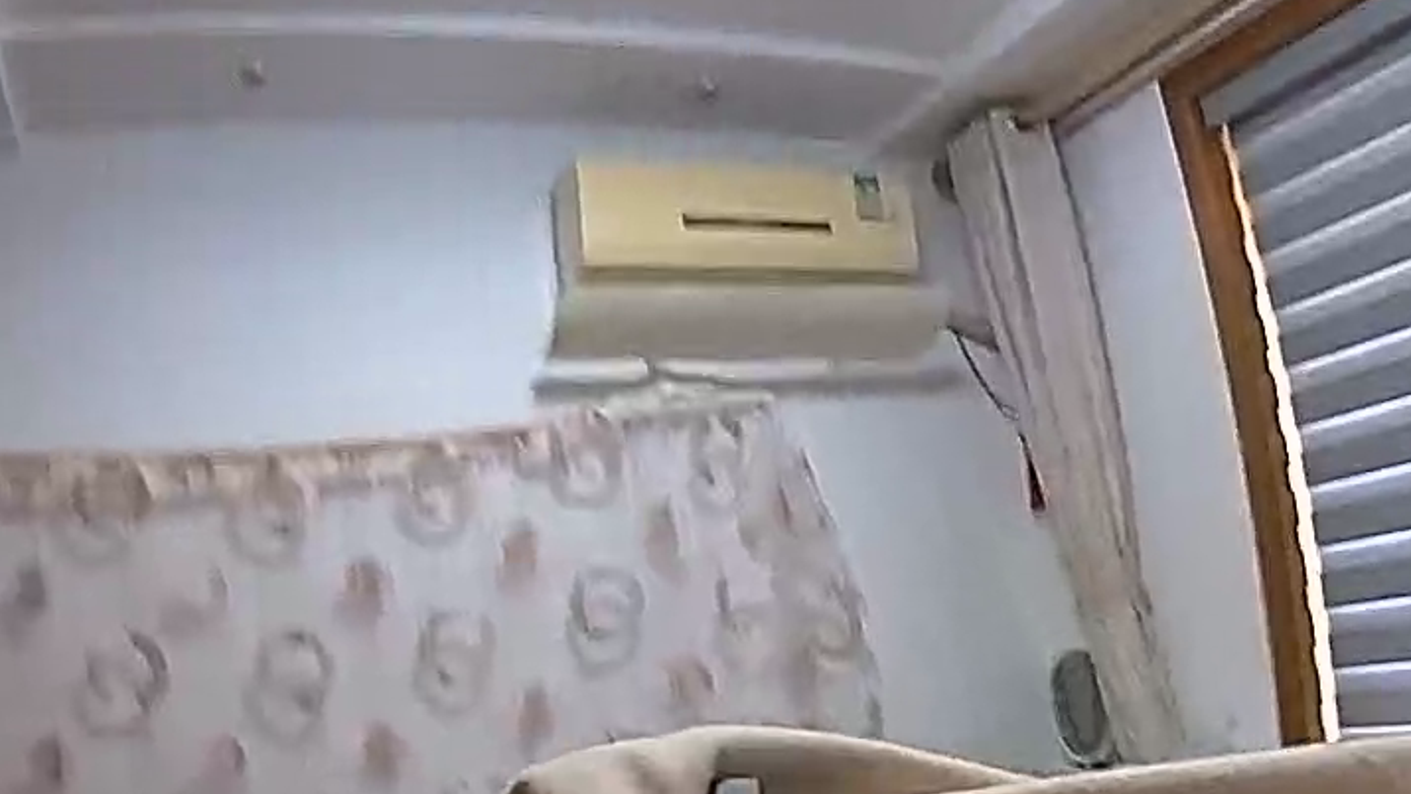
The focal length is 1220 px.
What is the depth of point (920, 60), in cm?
245.2
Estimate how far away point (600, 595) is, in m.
2.386
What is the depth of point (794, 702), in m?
2.481
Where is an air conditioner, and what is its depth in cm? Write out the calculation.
Location: (703, 261)
Opposite edges: (747, 361), (752, 167)
Size in pixels = sqrt((752 - 747)^2 + (361 - 167)^2) = 194 px
Physical size: about 40.9 cm
Depth = focal length * physical size / size in pixels = 1220 * 40.9 / 194 = 257.2 cm
